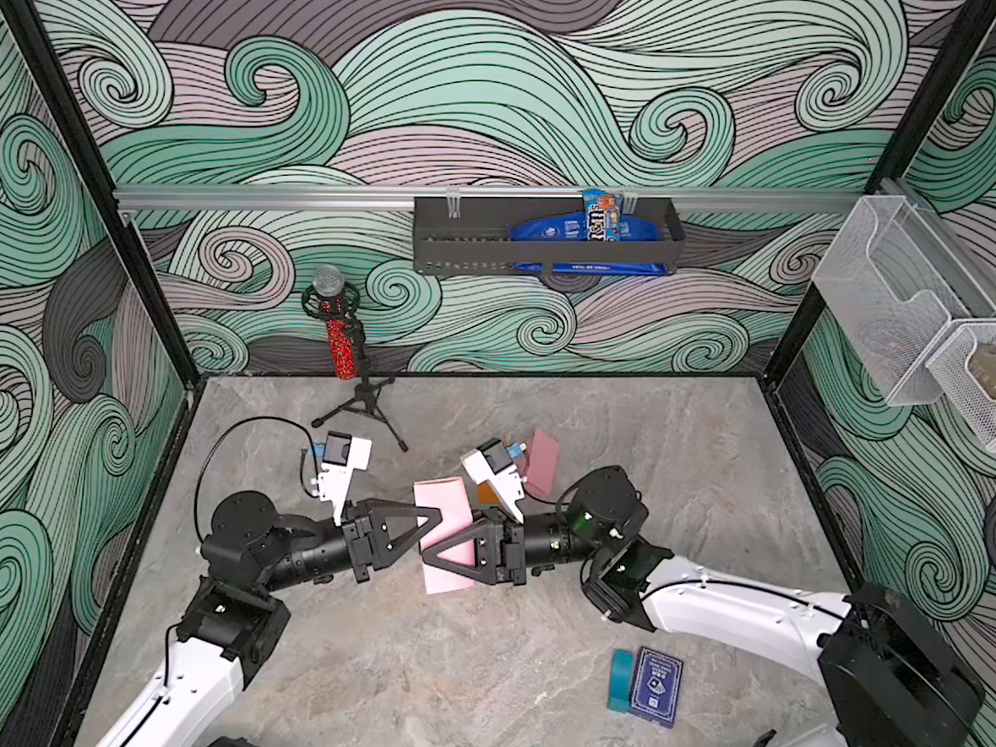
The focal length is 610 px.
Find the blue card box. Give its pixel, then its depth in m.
(659, 676), 0.839 m
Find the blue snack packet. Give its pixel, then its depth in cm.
(602, 220), 91.7 cm
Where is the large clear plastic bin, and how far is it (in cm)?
(891, 291), 80.1 cm
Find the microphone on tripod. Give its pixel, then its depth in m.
(329, 297), 1.016 m
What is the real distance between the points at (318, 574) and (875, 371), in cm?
79.6
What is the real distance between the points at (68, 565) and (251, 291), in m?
0.541
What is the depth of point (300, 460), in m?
0.632
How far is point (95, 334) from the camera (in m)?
0.961
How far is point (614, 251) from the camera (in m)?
0.906
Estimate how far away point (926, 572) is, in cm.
88.4
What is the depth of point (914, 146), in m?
0.892
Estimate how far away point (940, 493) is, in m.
0.861
